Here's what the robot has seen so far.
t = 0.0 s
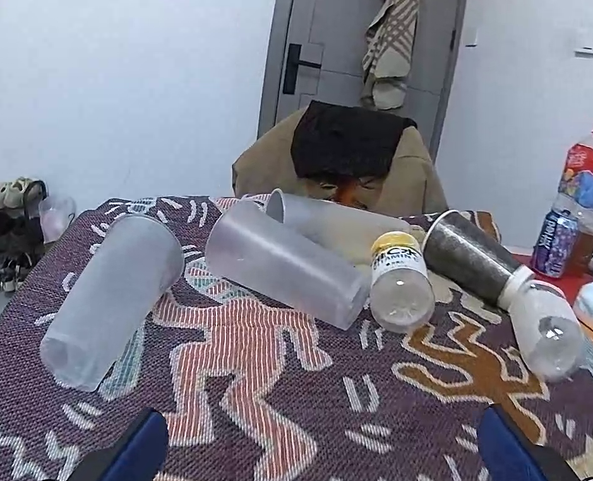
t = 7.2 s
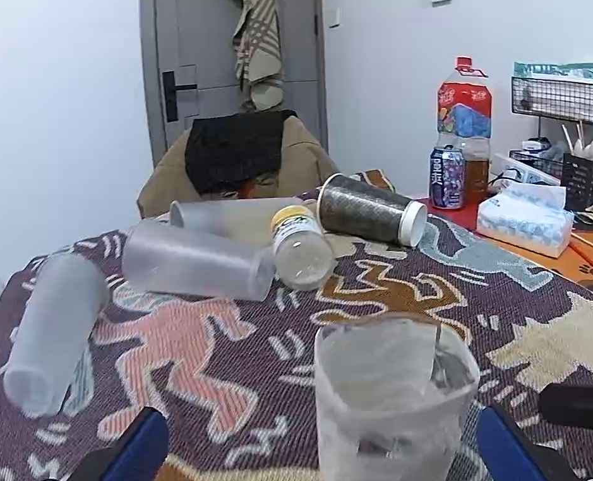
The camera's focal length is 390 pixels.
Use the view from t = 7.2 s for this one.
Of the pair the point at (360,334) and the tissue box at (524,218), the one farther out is the tissue box at (524,218).
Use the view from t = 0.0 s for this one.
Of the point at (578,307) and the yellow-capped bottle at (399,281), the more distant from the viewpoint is the point at (578,307).
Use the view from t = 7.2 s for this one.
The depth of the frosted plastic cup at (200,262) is 15.6 in.
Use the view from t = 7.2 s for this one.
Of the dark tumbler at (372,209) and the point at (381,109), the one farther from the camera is the point at (381,109).
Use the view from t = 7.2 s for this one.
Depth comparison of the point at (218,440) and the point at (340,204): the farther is the point at (340,204).
